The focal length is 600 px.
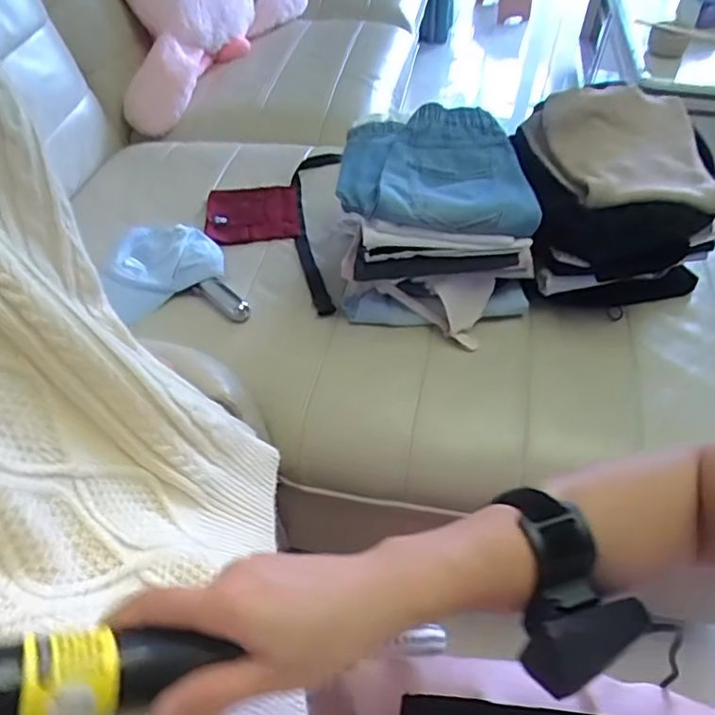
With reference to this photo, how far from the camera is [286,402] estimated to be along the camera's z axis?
35.39 inches

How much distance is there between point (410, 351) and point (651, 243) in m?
0.37

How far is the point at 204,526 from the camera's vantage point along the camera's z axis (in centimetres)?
49.0

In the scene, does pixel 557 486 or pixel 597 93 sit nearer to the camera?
pixel 557 486

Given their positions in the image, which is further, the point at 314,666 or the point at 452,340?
the point at 452,340

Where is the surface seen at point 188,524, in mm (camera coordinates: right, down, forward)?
(-134, 132, 477)

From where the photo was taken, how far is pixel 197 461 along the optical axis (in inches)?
19.76

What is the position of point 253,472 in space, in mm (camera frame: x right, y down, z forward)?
(-96, 106, 556)

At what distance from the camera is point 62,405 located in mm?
406

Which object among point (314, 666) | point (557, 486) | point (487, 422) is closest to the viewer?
point (314, 666)

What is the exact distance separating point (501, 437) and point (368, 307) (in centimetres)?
28.4

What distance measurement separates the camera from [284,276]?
1038 millimetres

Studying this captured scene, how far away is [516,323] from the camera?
928 millimetres

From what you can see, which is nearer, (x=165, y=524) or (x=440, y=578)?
(x=440, y=578)

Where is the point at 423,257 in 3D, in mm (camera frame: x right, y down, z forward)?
(94, -144, 868)

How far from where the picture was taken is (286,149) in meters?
1.29

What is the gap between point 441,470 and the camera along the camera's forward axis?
33.42 inches

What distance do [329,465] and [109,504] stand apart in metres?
0.45

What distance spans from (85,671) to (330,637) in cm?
10.5

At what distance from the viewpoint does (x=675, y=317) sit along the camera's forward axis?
0.96 meters

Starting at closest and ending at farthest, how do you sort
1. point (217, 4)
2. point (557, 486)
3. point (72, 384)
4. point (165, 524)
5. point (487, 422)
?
point (557, 486), point (72, 384), point (165, 524), point (487, 422), point (217, 4)

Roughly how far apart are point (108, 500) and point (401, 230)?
21.66 inches

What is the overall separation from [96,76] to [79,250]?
1.10m
